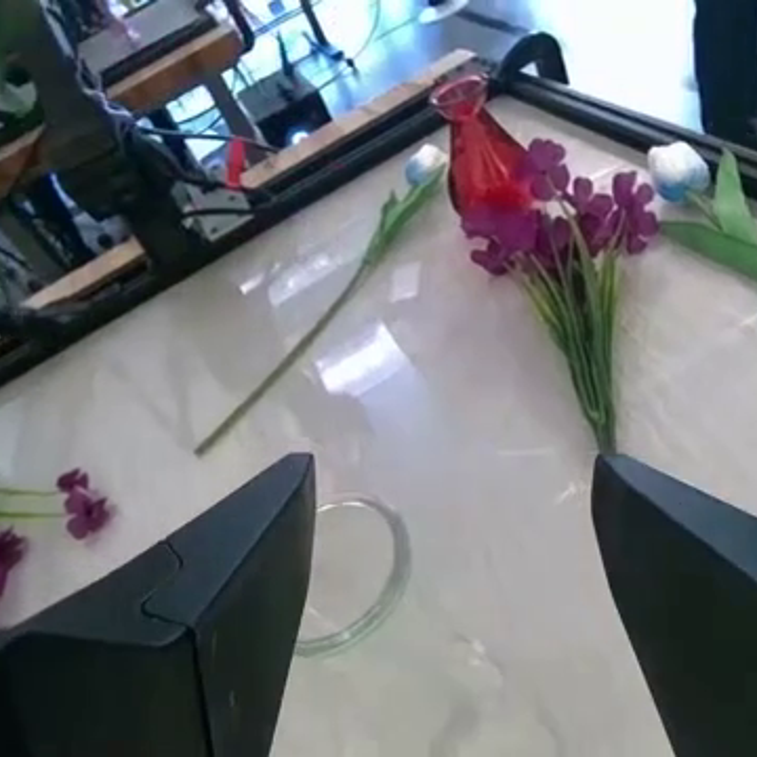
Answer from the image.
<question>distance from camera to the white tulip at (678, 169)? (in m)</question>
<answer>I'd say 0.434 m.</answer>
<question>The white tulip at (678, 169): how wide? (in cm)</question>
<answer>3.2 cm or so.</answer>
